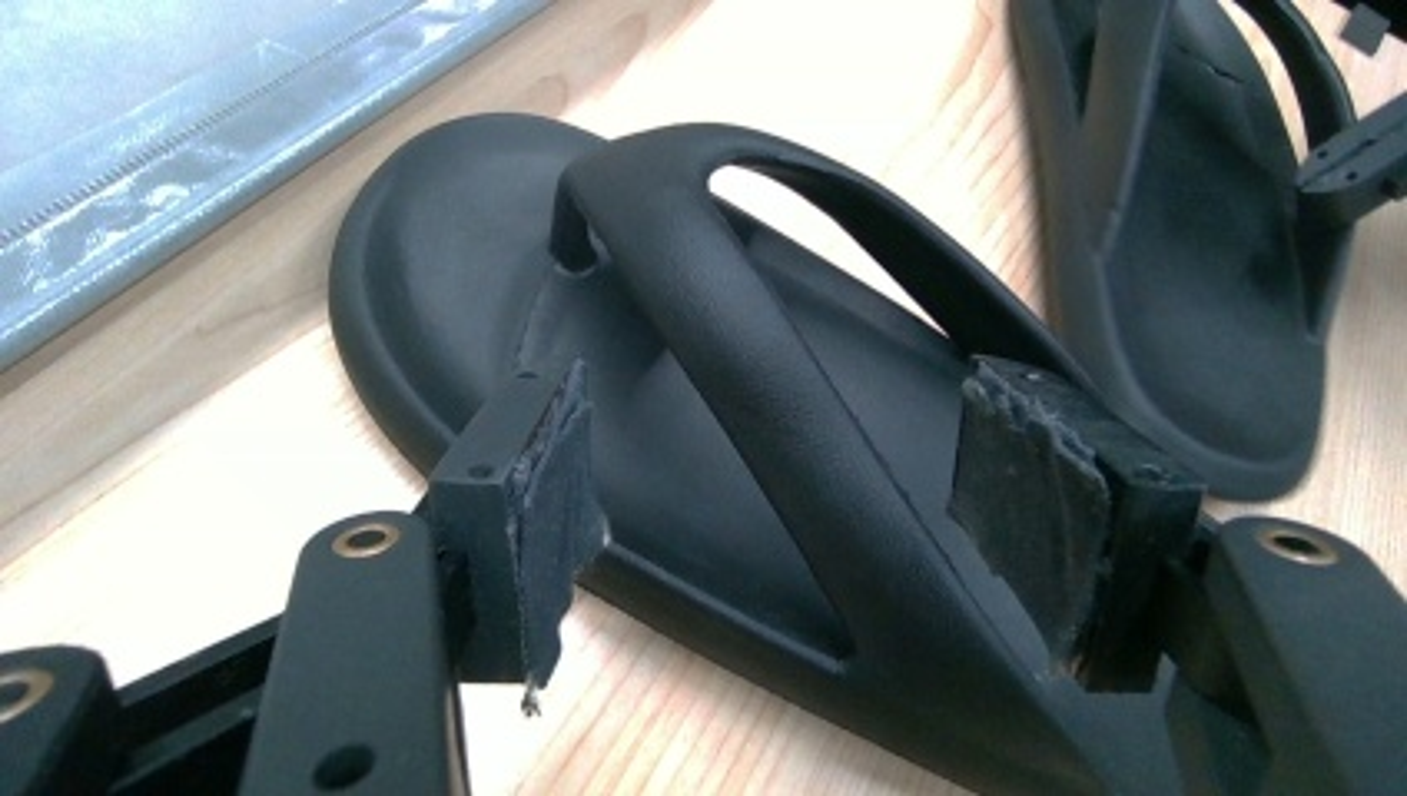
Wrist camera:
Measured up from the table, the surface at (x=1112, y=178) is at 31 mm.
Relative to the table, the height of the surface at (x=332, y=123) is 0 mm.
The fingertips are 77 mm off the table.
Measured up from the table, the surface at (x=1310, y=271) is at 15 mm.
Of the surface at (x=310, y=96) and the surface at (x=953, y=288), the surface at (x=953, y=288) is higher.
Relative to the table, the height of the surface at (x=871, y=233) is 43 mm.
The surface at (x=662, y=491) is 20 mm above the table.
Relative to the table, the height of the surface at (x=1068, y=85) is 22 mm.
